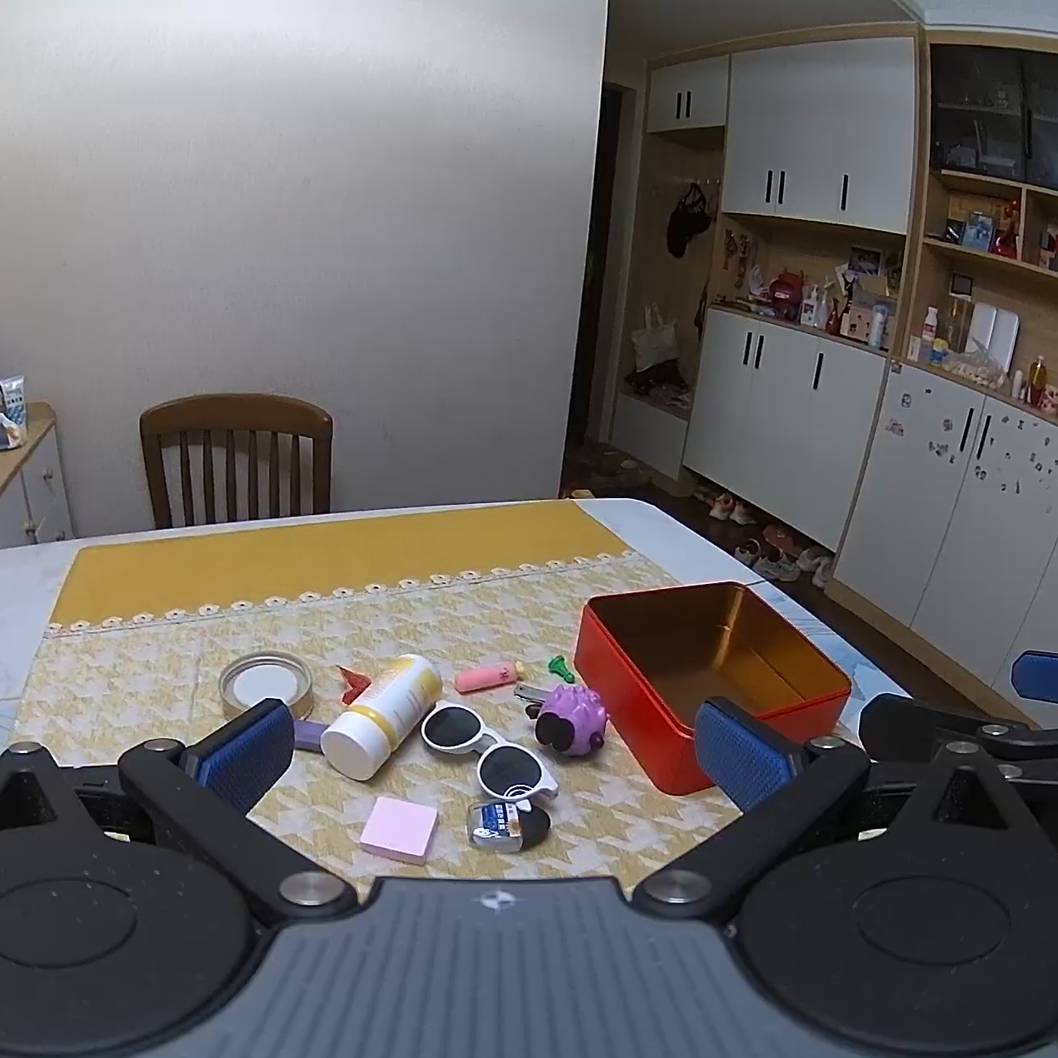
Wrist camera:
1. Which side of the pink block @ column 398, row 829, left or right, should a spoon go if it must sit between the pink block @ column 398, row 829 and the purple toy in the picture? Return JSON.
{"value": "right"}
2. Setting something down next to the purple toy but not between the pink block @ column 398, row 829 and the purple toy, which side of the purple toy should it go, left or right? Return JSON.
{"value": "right"}
